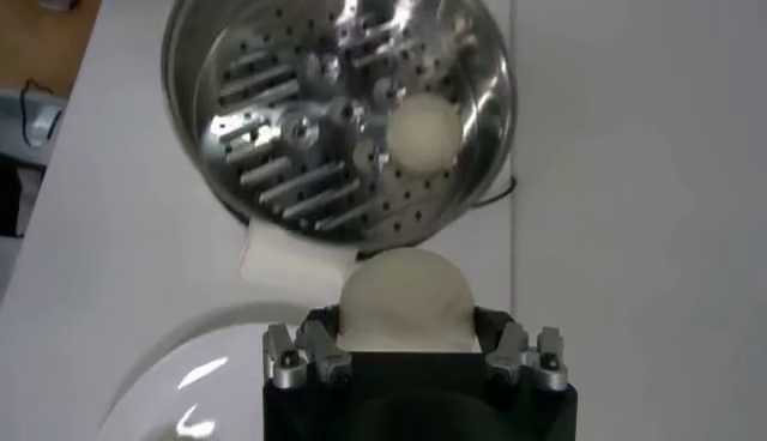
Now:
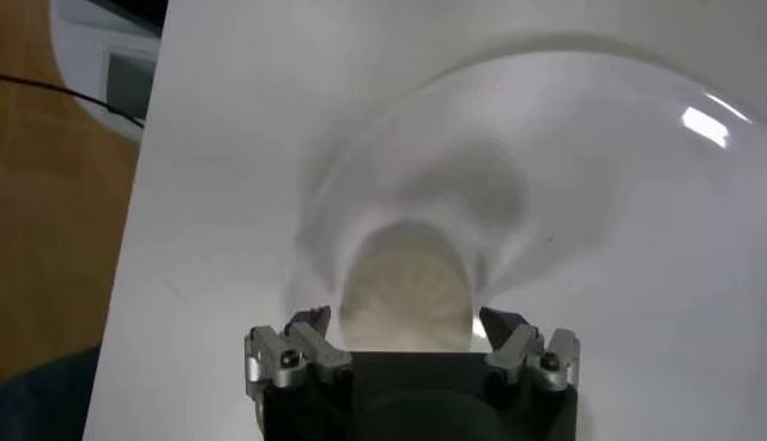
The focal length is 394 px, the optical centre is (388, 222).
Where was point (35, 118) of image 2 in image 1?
out of view
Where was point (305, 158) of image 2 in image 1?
[101, 389]
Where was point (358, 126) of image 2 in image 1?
[138, 364]
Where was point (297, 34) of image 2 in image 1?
[98, 311]
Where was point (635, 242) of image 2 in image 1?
hidden
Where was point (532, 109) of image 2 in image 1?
[237, 347]
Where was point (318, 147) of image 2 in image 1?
[110, 381]
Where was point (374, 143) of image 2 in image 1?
[144, 379]
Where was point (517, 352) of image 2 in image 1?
on the gripper
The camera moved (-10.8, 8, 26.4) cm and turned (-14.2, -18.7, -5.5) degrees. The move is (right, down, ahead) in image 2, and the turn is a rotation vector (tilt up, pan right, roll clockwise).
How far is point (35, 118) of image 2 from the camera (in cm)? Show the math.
Same point in image 1: out of view, so can't triangulate
Depth ≈ 96.9 cm
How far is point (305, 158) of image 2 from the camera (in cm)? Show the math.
Same point in image 1: (101, 389)
Lens distortion: small
Corrected for the turn = (101, 389) rotated by (14.2, 18.7, 5.5) degrees = (268, 249)
Disparity in y = 249 − 158 = 91 px
Pixels from centre = 249 − 222 = 27 px
Depth = (focal length × move down − pixels from centre × move ahead) ÷ disparity = (394 × 8 − 27 × 26.4) ÷ 91 = (3152 − 712.8) ÷ 91 = 2439.2 ÷ 91 = 26.8 cm
